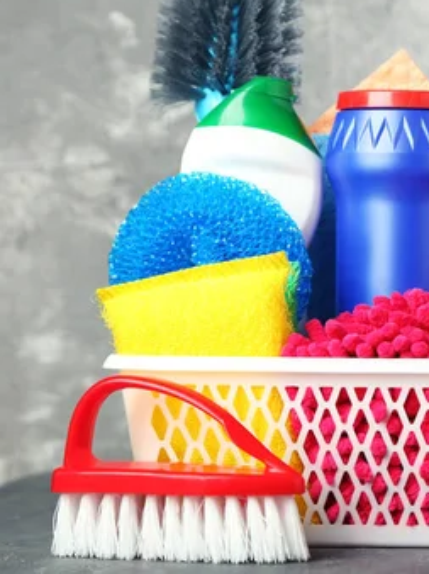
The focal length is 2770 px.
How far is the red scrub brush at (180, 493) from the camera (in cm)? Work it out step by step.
Edges: (50, 479), (303, 479)
True span parallel to the image plane ≈ 12.1 cm
Span in the image = 303 - 50 = 253 px
Depth = focal length · true span / span in the image = 2770 · 12.1 / 253 = 132.5 cm
